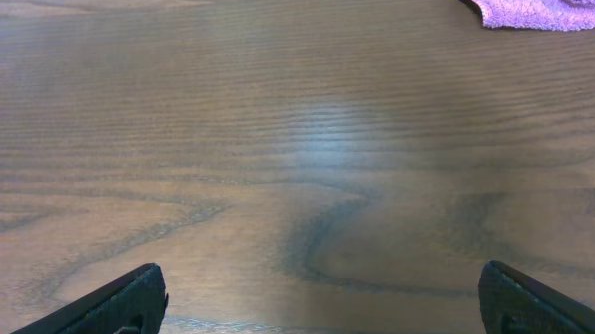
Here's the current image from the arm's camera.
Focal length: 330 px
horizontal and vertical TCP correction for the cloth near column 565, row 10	right by 0.175 m, then up by 0.079 m
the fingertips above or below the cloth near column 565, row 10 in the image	below
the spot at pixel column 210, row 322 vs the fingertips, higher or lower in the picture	lower
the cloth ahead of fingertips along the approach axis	0.183 m
